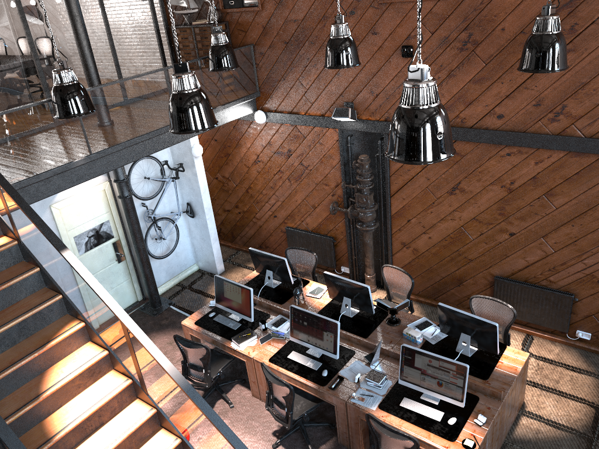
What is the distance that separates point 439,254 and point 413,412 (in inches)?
116

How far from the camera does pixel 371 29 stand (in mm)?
6834

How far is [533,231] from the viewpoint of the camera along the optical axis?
6.70m

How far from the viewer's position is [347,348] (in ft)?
20.8

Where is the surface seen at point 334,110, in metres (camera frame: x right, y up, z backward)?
(0.51, 1.65, -7.47)

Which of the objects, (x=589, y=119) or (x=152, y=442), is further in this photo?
(x=589, y=119)

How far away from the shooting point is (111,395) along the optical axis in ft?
14.9

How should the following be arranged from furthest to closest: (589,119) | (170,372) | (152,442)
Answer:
1. (589,119)
2. (152,442)
3. (170,372)

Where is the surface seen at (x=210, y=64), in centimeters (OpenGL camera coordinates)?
(-123, 223, -720)

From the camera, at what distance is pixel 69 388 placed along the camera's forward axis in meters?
4.50

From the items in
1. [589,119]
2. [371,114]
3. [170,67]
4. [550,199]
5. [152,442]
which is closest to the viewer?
[152,442]

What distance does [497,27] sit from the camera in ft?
19.4

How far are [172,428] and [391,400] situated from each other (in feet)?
7.51

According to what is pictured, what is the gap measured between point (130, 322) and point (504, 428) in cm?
414

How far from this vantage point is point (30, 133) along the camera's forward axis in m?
5.60

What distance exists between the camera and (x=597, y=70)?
18.1ft

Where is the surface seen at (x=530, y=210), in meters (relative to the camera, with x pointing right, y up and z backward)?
(2.94, 0.18, -6.60)

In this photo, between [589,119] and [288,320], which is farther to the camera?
[288,320]

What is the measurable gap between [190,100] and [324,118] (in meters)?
3.72

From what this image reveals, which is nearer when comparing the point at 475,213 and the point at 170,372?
the point at 170,372

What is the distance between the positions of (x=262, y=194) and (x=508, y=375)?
5.25m

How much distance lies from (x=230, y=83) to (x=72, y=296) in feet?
14.2

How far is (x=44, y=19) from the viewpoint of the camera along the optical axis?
7320mm
